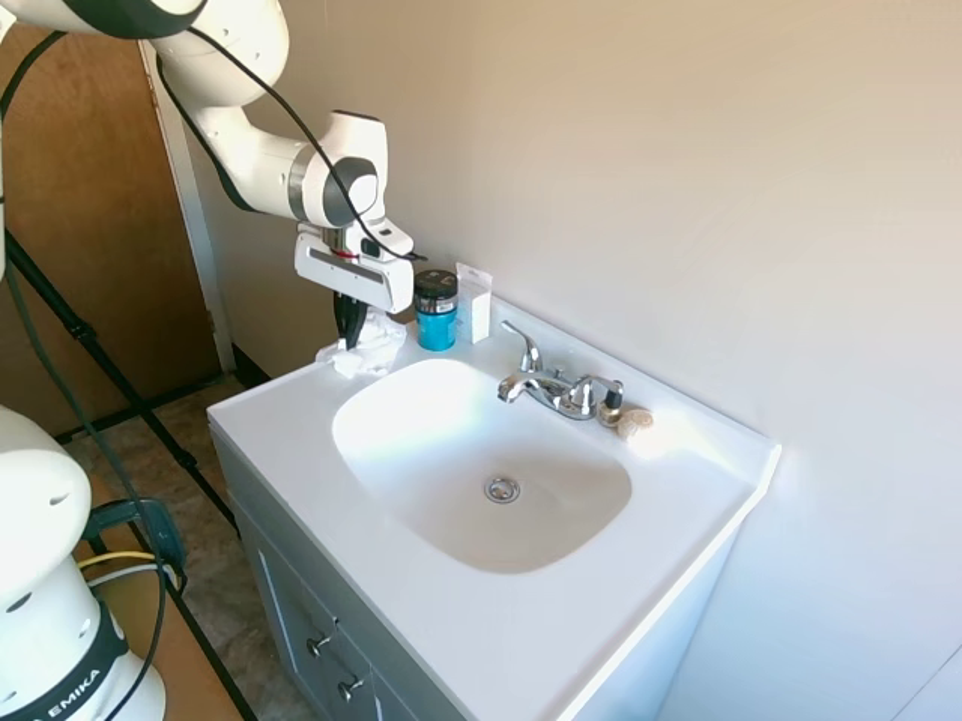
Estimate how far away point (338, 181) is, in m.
0.683
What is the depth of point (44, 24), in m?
0.351
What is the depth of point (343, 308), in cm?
89.9
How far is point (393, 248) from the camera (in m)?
0.798
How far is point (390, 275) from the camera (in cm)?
80.7
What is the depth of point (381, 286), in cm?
83.2
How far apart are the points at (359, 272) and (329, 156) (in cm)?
19.5
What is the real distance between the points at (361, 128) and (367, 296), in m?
0.229
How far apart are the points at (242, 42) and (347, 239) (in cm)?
34.3
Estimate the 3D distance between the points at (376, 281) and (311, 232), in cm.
13.0
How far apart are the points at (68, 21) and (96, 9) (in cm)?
3.7
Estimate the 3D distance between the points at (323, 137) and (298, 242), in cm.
21.3
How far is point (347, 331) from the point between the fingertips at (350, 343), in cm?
3.0
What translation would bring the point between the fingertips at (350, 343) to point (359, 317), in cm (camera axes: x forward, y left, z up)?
-3.4, -2.1, 3.8
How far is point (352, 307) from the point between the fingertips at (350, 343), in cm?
7.4
